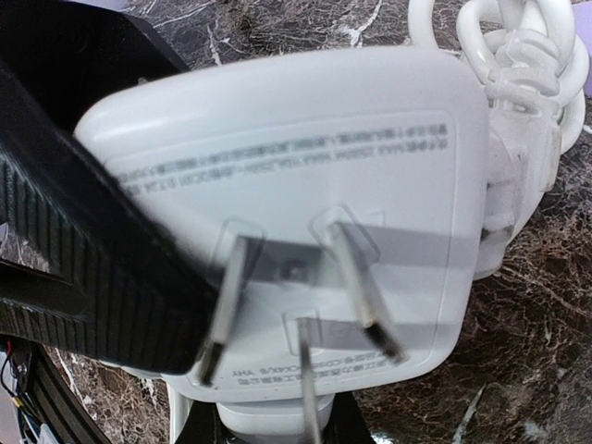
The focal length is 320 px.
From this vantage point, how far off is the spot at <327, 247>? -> Roughly 0.038 meters from the viewpoint.
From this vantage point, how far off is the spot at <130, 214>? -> Roughly 0.034 meters from the viewpoint.
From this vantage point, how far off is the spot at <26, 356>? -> Roughly 0.251 meters from the viewpoint.
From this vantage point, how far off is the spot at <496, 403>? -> Roughly 0.110 meters from the viewpoint.
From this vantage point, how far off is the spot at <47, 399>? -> Roughly 0.233 meters from the viewpoint.
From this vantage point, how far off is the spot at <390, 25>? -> Roughly 0.188 meters from the viewpoint.
